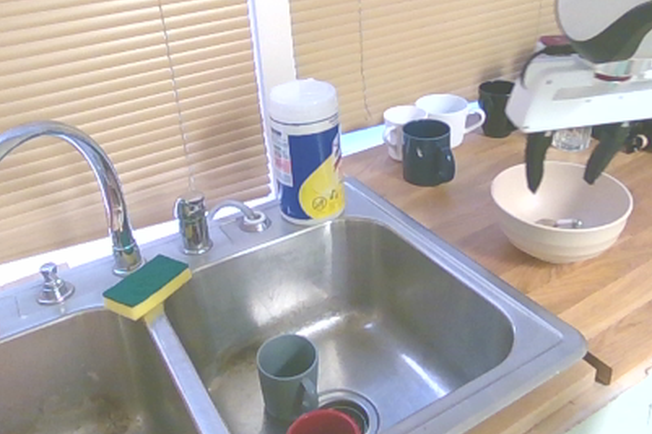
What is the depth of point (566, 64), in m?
0.680
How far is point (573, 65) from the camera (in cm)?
67.9
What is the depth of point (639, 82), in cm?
71.8
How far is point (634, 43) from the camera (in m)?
0.526
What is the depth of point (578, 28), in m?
0.548
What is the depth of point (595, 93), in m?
0.706
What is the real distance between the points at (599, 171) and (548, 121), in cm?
13.8
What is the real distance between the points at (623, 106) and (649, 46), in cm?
20.7
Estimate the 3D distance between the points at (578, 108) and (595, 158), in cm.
11.8
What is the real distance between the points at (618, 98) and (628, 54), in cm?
19.3
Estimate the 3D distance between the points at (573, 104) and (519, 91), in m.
0.062
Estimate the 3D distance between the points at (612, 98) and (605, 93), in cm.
1.3
